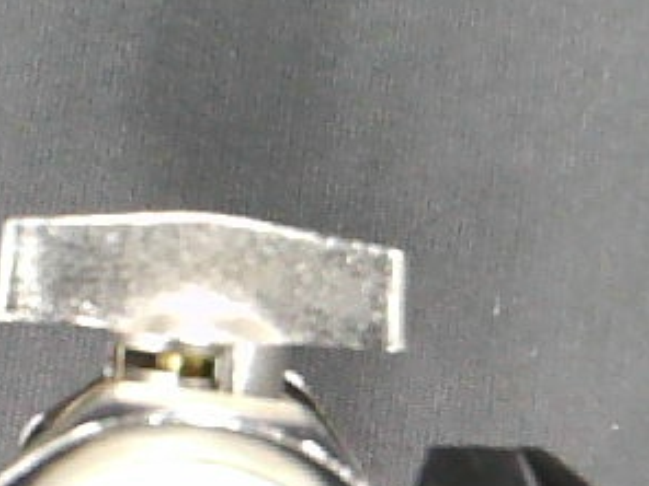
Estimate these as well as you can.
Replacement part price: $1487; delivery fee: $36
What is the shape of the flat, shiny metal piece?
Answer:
It is a wide, roughly rectangular bar with a slightly arched top edge.
Which one's further back, the spot at [185, 340] or the spot at [343, 434]?
Answer:
the spot at [343, 434]
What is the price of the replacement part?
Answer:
The replacement part costs $1487.
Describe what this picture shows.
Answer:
A blurry close-up shows a shiny silver metal piece with a wide flat bar attached to a rounded, pale part with a metallic rim, against a dark grey background, with a small black object at the bottom edge.
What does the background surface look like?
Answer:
It is a plain dark grey surface with a fine, fabric-like texture.
